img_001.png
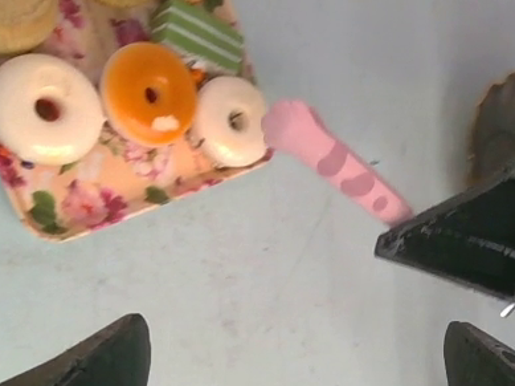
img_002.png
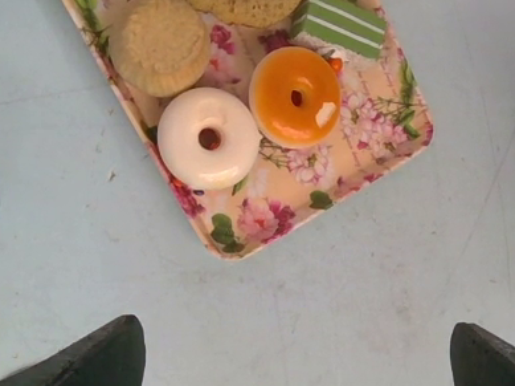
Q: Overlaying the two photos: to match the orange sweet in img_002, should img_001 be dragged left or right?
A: right
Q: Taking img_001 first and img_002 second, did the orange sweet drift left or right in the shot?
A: right
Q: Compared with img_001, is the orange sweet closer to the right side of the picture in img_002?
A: yes
